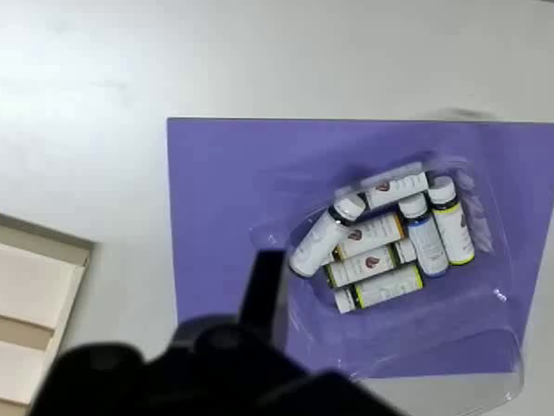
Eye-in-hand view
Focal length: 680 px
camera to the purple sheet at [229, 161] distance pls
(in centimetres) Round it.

Roughly 54 centimetres.

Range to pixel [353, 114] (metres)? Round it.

Close to 0.53 metres.

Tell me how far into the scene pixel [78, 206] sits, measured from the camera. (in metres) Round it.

Close to 0.55 metres.

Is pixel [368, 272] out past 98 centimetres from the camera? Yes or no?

No.

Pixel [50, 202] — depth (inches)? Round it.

Close to 22 inches.

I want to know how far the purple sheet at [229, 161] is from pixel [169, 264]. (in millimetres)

107 millimetres or so.

